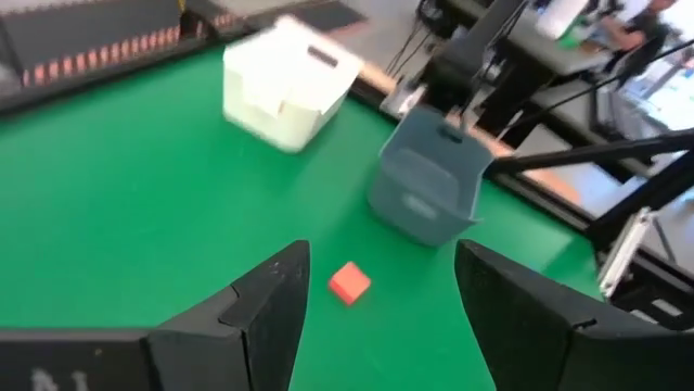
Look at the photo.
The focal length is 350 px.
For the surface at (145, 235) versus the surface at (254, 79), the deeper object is the surface at (254, 79).
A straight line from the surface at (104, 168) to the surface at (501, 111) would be 92 cm long.
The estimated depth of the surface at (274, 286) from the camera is 7 cm.
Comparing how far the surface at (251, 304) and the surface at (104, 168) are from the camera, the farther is the surface at (104, 168).
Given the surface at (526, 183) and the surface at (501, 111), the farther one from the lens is the surface at (501, 111).
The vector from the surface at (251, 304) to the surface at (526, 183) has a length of 68 cm.
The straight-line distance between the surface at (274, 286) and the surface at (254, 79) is 40 cm.
